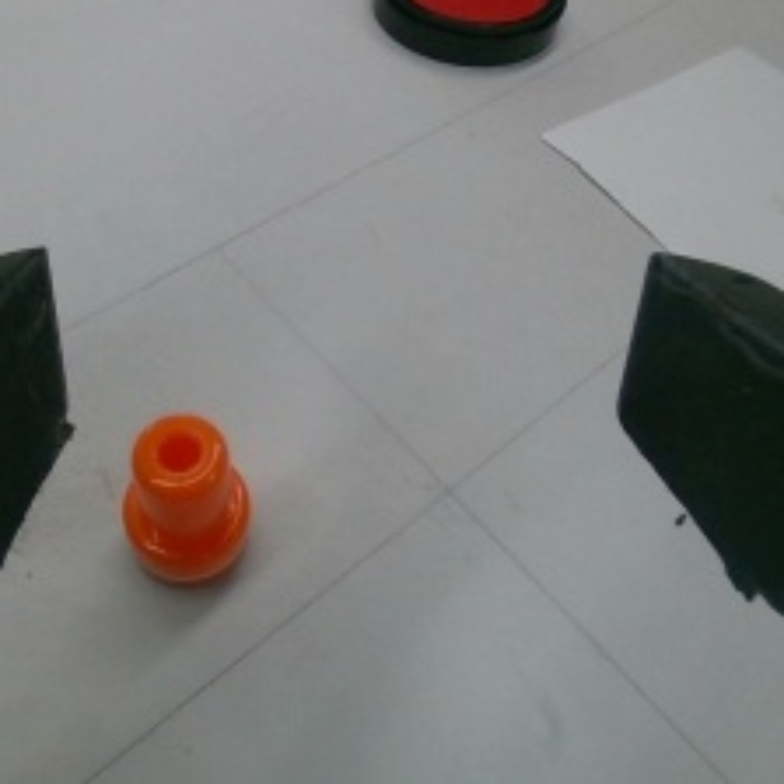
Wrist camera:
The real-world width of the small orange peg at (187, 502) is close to 2.5 cm.
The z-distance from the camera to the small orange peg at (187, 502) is 13.7 cm.
